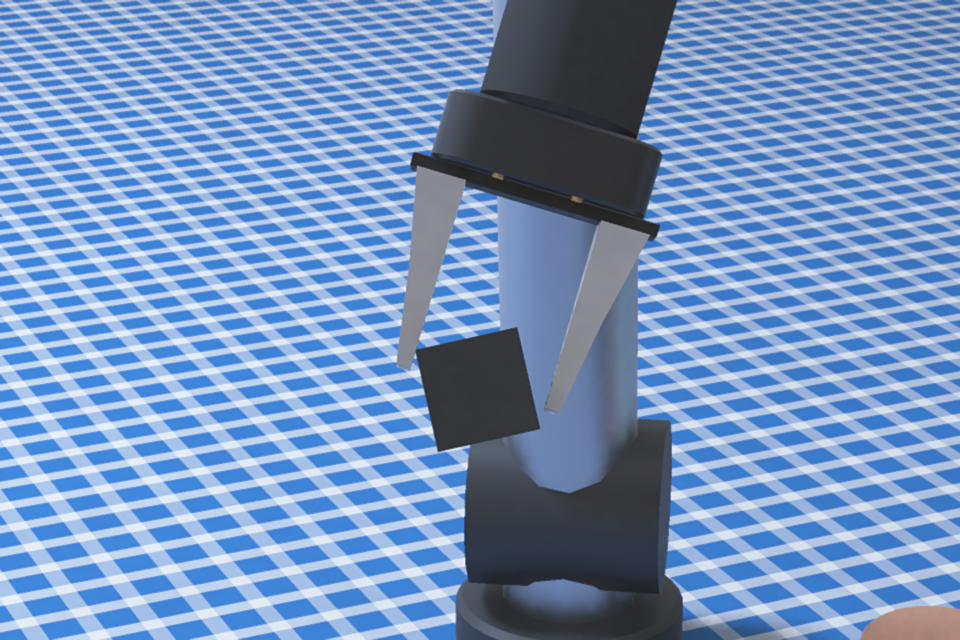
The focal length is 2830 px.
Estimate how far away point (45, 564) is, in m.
1.756
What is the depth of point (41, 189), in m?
2.463
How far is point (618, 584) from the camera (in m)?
1.591
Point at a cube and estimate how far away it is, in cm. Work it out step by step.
Pixel: (477, 389)
Edges: (426, 401), (528, 378)
Apparent size = √((528 − 426)² + (401 − 378)²) = 105 px
Physical size ≈ 4.3 cm
Depth = focal length × physical size / apparent size = 2830 × 4.3 / 105 = 115.9 cm
